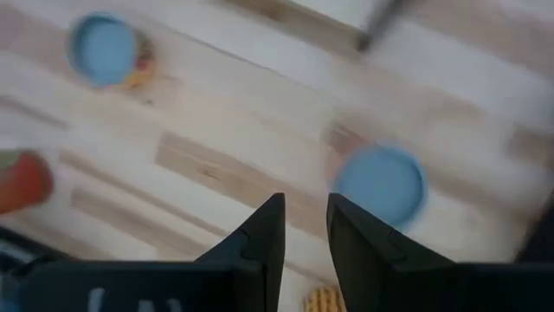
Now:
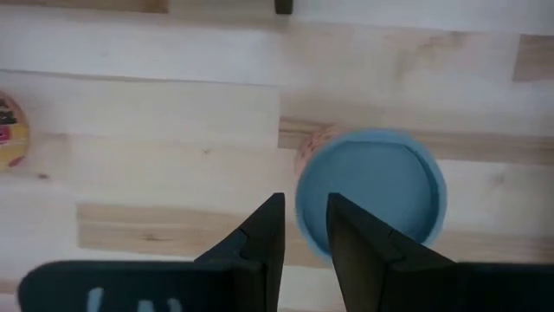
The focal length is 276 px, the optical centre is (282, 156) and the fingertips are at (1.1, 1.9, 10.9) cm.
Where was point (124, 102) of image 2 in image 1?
[225, 71]
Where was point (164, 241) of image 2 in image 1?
[214, 178]
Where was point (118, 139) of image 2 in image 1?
[210, 95]
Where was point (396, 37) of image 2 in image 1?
[428, 94]
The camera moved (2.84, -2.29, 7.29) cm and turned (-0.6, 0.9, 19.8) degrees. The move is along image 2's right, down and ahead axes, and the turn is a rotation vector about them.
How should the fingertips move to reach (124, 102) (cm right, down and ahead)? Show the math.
In image 1: (225, 71)
Lens distortion: small
With the camera's turn undone = (225, 71) rotated by (0.6, -0.9, -19.8) degrees = (194, 93)
Shift in x = 194 - 124 = 70 px
Pixels from centre = 194 - 282 = -88 px
Depth = (focal length · move right - pixels from centre · move ahead) / shift = (276 · 2.84 - (-88) · 7.29) / 70 = (783.84 - (-641.52)) / 70 = 1425.36 / 70 = 20.4 cm
Right of the camera = (x - centre x) · depth / focal length = (124 - 282) · 20.4 / 276 = -11.7 cm
Down from the camera = (y - centre y) · depth / focal length = (102 - 156) · 20.4 / 276 = -4.0 cm
Offset = (right, down, depth) - fingertips = (-11.7, -4.0, 20.4) - (1.1, 1.9, 10.9) = (-12.8, -5.9, 9.5) cm
If I closed now, would that point be between the fingertips? no
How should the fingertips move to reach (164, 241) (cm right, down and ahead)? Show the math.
In image 1: (214, 178)
Lens distortion: small
With the camera's turn undone = (214, 178) rotated by (0.6, -0.9, -19.8) degrees = (221, 198)
Shift in x = 221 - 164 = 57 px
Pixels from centre = 221 - 282 = -61 px
Depth = (focal length · move right - pixels from centre · move ahead) / shift = (276 · 2.84 - (-61) · 7.29) / 57 = (783.84 - (-444.69)) / 57 = 1228.53 / 57 = 21.6 cm
Right of the camera ≈ -9.4 cm
Down from the camera ≈ 6.7 cm
Offset = (right, down, depth) - fingertips = (-9.4, 6.7, 21.6) - (1.1, 1.9, 10.9) = (-10.5, 4.8, 10.7) cm
If I closed now, would that point be between the fingertips? no
